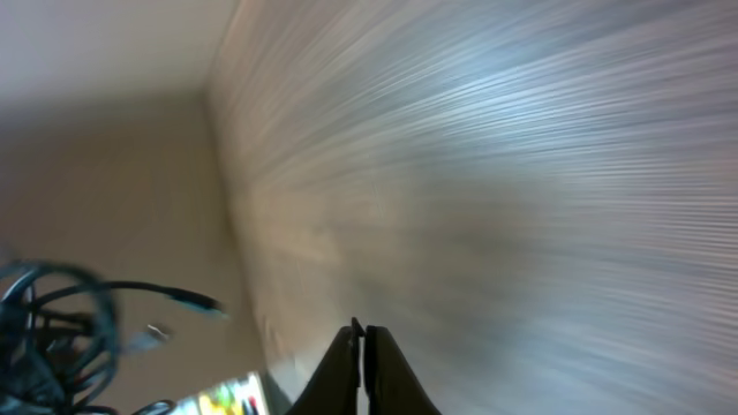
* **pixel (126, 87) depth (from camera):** 78.4 centimetres
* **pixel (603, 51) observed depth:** 15.2 centimetres
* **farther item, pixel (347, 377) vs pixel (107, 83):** pixel (107, 83)
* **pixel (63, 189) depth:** 85.4 centimetres
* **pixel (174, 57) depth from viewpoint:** 68.8 centimetres
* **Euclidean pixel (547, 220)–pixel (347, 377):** 16.0 centimetres
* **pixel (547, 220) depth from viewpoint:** 19.3 centimetres
